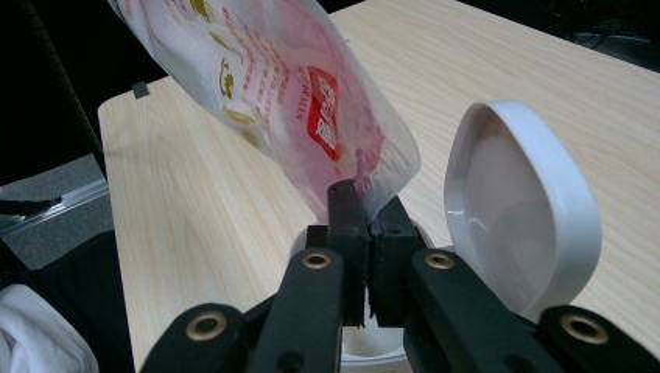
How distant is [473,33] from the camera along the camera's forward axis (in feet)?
1.62

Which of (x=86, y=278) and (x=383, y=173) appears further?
(x=86, y=278)

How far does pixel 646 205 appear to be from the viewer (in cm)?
27.7

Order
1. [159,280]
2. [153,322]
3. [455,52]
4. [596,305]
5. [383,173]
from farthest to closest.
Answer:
[455,52] > [159,280] > [153,322] > [596,305] > [383,173]

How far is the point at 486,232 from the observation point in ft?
0.47

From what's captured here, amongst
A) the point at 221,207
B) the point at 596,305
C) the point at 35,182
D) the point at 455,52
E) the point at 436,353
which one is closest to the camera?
the point at 436,353

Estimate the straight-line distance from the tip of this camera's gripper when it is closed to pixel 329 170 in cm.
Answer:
2.9

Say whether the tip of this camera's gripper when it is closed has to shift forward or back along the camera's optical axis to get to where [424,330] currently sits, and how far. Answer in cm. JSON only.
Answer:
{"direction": "back", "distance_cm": 4.2}

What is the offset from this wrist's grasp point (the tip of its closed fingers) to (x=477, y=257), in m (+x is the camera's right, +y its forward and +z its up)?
(0.057, 0.039, -0.025)

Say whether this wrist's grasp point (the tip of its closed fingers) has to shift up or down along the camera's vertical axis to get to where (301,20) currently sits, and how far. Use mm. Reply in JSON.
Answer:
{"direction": "up", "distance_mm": 58}

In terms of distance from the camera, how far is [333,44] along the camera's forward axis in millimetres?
98

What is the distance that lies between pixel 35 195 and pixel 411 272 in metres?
1.70

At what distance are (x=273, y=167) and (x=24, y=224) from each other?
135.7 centimetres

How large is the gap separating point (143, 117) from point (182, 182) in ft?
0.54

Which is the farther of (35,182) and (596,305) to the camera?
(35,182)

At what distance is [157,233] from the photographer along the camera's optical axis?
1.076ft

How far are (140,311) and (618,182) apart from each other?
1.389 feet

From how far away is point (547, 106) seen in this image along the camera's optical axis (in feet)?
1.22

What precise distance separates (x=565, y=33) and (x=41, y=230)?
7.286 ft

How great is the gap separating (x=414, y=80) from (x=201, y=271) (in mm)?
339

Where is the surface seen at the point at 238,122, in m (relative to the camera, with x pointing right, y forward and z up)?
(-0.046, 0.171, 0.033)

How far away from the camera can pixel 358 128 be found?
3.92 inches

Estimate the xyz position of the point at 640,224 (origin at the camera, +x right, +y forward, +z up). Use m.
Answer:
(0.247, 0.267, -0.031)

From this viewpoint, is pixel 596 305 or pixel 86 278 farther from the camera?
pixel 86 278

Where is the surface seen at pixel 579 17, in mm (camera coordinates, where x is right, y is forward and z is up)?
(1080, 1449, 729)

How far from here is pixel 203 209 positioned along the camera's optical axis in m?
0.34

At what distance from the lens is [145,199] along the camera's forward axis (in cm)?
36.1
